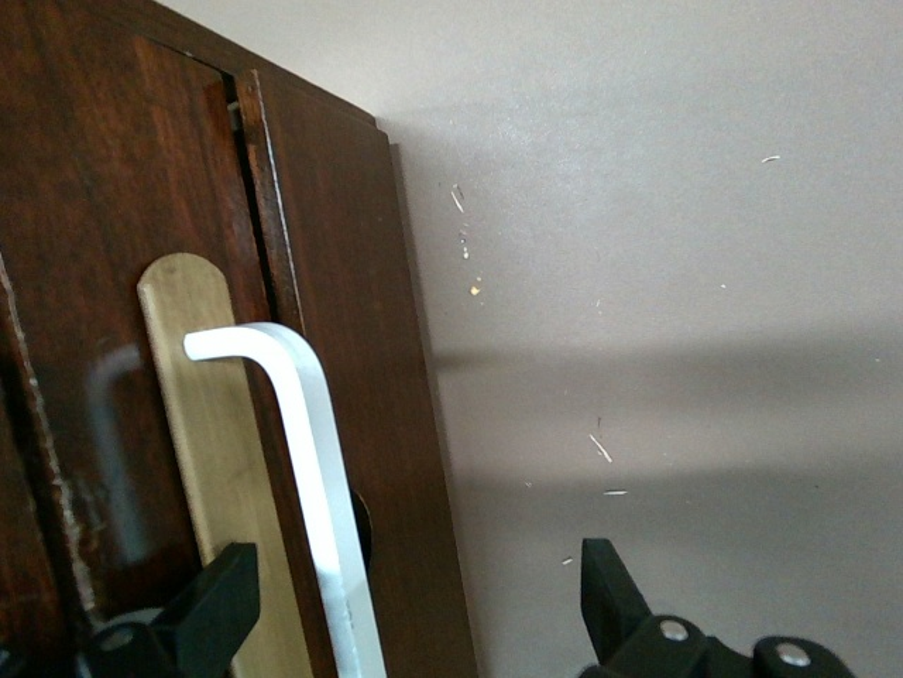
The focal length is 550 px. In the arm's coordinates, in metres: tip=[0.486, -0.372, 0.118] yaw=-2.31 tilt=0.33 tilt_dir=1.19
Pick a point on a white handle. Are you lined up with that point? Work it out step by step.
White handle: pixel (271, 345)
Spot straight below the gripper: (510, 417)
Error right in the picture ≈ -0.026 m
Error up in the picture ≈ 0.068 m
Picture right, in the arm's axes = (cos(yaw), sin(yaw)) = (cos(-2.31), sin(-2.31)) = (-0.674, -0.739)
Picture up, in the arm's axes = (-sin(yaw), cos(yaw)) = (0.739, -0.674)
Move = error right × picture right + error up × picture up = -0.026 × (-0.674, -0.739) + 0.068 × (0.739, -0.674) = (0.068, -0.027) m
Goal = tip + move = (0.486, -0.372) + (0.068, -0.027) = (0.554, -0.399) m
Length of the move = √(0.068² + (-0.027)²) = 0.073 m
Lined up (within 0.02 m)? 0.073 ≥ 0.02, so no
